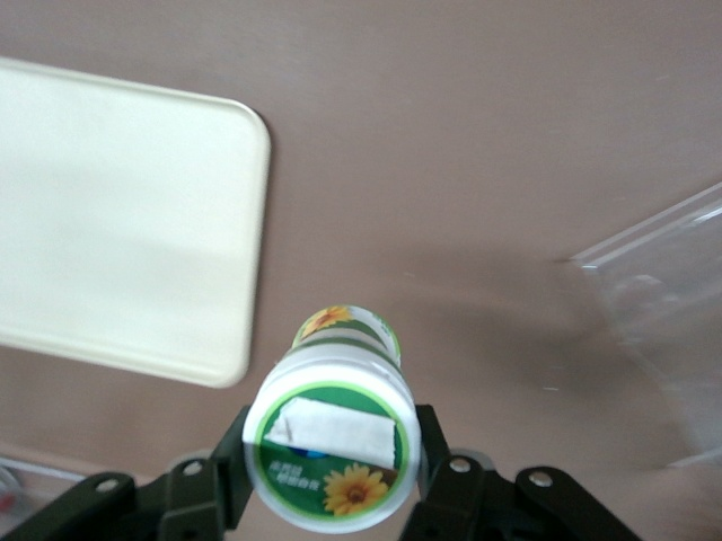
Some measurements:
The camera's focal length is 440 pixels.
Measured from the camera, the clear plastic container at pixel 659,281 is 375 mm away.
